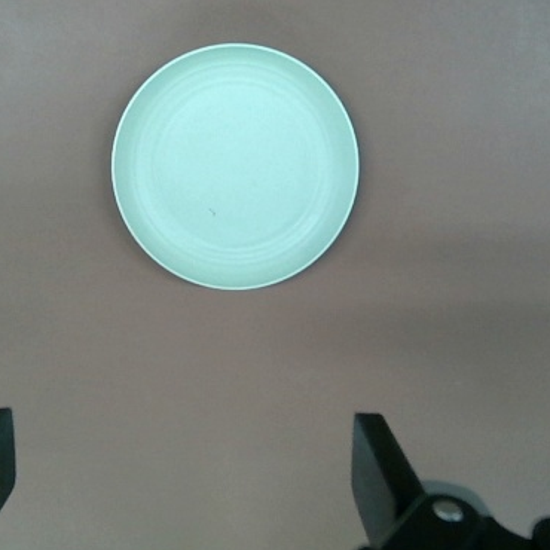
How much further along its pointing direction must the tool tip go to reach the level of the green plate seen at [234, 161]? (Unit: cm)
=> 39.2 cm.
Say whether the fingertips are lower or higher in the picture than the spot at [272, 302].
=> Lower.
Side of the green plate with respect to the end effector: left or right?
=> Right.
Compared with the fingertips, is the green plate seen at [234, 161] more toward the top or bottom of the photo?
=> Top.
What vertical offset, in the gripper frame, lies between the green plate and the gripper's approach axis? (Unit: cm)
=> Up: 6.6 cm.
